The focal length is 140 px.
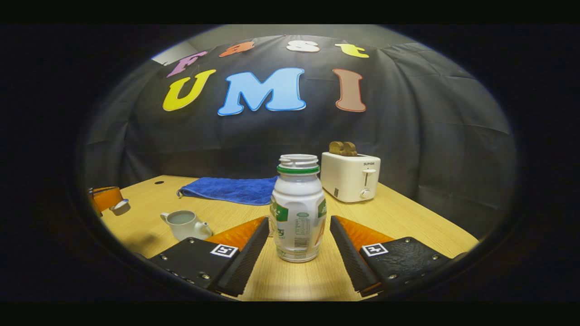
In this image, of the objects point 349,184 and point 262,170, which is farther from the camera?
point 262,170

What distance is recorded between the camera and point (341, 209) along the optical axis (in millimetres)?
334

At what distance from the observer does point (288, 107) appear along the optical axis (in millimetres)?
450

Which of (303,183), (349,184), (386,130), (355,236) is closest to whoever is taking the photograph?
(355,236)

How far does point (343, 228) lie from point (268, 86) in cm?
54.5

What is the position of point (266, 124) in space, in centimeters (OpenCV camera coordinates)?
(-9.0, -20.8, 47.6)

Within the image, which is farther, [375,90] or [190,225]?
[375,90]

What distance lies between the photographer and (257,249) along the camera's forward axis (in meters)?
0.098

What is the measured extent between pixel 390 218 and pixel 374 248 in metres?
0.285

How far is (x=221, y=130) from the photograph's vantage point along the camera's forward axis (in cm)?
47.5

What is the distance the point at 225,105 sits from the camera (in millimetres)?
430

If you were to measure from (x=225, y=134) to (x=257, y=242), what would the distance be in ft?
1.678

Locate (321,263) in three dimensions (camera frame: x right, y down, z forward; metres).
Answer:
(0.047, 0.155, 0.159)

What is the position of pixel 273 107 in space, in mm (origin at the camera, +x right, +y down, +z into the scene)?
(-62, -277, 450)

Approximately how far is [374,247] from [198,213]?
1.243ft

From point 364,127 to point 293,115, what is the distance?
30.0 centimetres

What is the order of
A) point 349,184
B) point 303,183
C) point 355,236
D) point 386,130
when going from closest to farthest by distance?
point 355,236 < point 303,183 < point 349,184 < point 386,130

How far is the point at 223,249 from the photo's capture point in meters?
0.066

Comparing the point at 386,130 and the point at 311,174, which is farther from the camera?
the point at 386,130

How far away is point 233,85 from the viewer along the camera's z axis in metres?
0.391

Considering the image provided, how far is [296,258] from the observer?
155mm

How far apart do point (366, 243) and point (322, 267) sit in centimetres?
12.1

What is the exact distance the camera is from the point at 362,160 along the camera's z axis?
31.4cm
